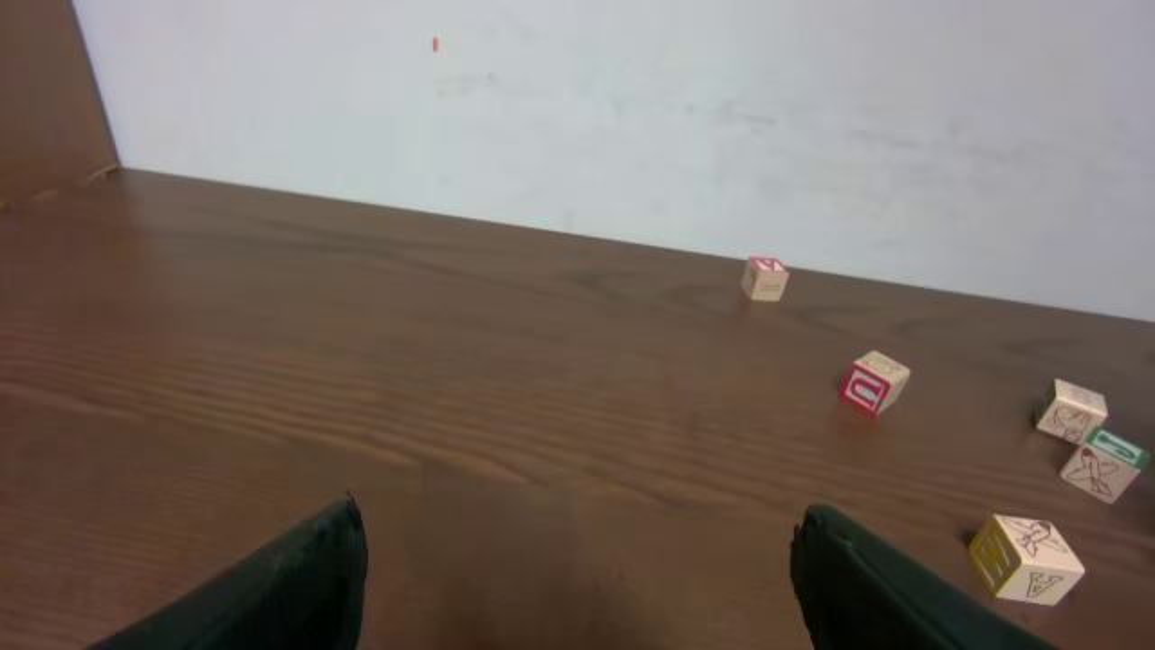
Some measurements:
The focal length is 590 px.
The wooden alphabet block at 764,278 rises 0.033 metres from the work surface.
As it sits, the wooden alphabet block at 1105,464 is 0.032 metres tall.
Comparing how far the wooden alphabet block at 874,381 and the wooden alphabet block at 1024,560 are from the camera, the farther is the wooden alphabet block at 874,381.
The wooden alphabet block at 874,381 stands 0.032 metres high.
